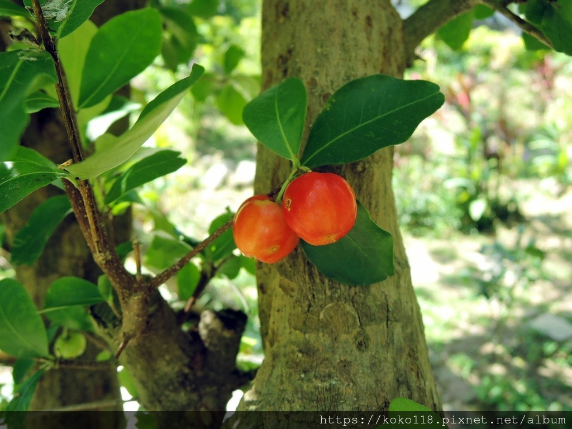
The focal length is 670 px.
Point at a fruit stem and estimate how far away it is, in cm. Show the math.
Location: (289, 180)
Endpoints: (275, 200), (302, 166)
Size in the image = √((302 - 275)² + (200 - 166)²) = 43 px
True size ≈ 1.4 cm
Distance from the camera = focal length × true size / size in the image = 670 × 1.4 / 43 = 21.8 cm
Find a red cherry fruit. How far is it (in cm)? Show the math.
Location: (319, 207)
Endpoints: (286, 189), (353, 225)
Size in the image = √((353 - 286)² + (225 - 189)²) = 76 px
True size ≈ 2.3 cm
Distance from the camera = focal length × true size / size in the image = 670 × 2.3 / 76 = 20.3 cm
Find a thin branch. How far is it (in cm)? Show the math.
Location: (187, 258)
Endpoints: (149, 288), (232, 222)
Size in the image = √((232 - 149)² + (288 - 222)²) = 106 px
True size ≈ 3.5 cm
Distance from the camera = focal length × true size / size in the image = 670 × 3.5 / 106 = 22.1 cm
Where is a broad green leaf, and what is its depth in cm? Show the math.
Location: (368, 118)
Endpoints: (302, 156), (437, 86)
Size in the image = √((437 - 302)² + (156 - 86)²) = 152 px
True size ≈ 4.7 cm
Distance from the camera = focal length × true size / size in the image = 670 × 4.7 / 152 = 20.7 cm
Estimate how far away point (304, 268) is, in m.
0.224
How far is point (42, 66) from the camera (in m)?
0.170
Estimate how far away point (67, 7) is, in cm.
17.9
